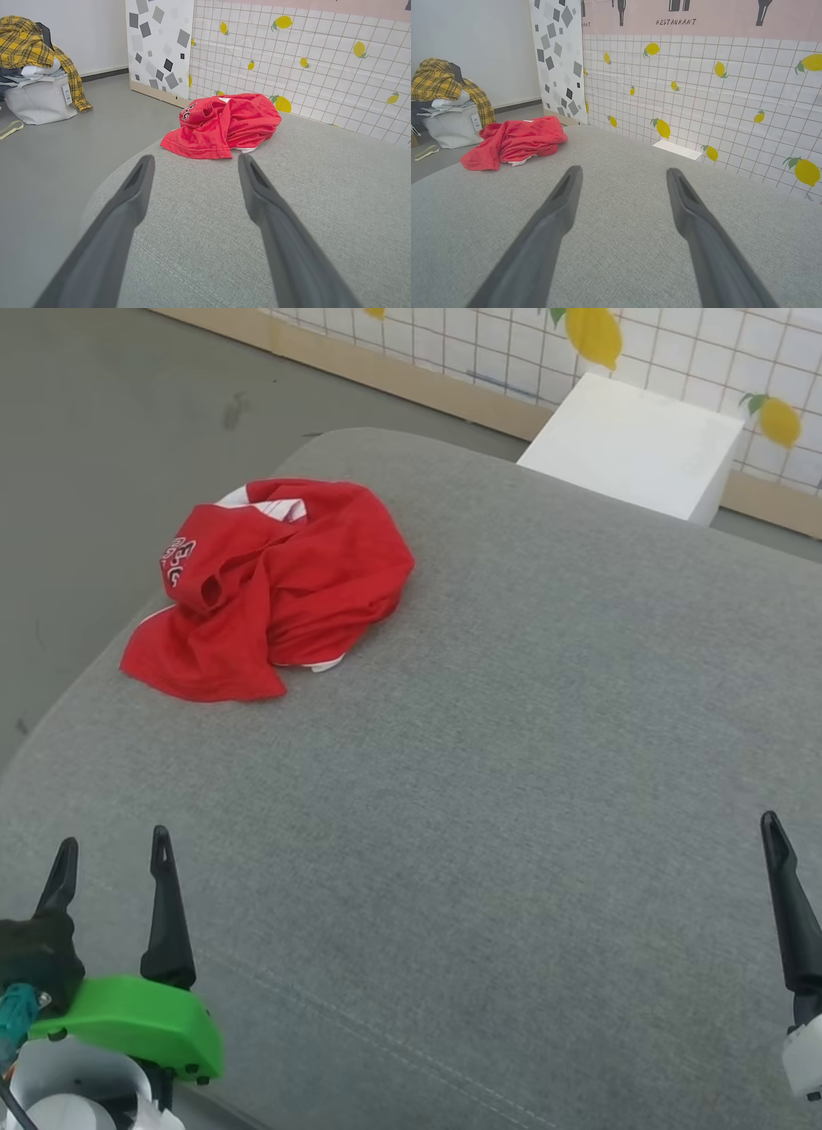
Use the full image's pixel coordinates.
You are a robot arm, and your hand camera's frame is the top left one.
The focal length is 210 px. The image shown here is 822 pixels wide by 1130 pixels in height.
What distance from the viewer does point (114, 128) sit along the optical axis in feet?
3.669

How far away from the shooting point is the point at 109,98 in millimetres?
1439

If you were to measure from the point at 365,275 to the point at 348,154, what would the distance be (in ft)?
0.767

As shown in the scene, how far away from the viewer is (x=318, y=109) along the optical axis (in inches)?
38.55

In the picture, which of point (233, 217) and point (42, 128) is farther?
point (42, 128)

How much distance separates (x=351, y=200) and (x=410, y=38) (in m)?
0.802

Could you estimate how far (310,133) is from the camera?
462 millimetres

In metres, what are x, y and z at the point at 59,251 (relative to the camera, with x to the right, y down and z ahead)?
(-0.416, 0.280, 0.560)

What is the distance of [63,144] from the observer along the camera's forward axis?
0.952 metres

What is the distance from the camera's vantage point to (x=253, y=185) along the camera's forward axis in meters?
0.088

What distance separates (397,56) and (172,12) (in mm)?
1029

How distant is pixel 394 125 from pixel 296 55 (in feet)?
1.585

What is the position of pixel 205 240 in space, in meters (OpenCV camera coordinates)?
(-0.001, 0.104, 0.256)

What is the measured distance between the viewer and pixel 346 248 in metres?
0.253

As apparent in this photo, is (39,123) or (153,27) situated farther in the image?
(153,27)

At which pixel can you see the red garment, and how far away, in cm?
[223,124], 36.2 cm

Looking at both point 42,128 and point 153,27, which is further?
point 153,27

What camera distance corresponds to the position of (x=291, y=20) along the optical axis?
0.867 meters
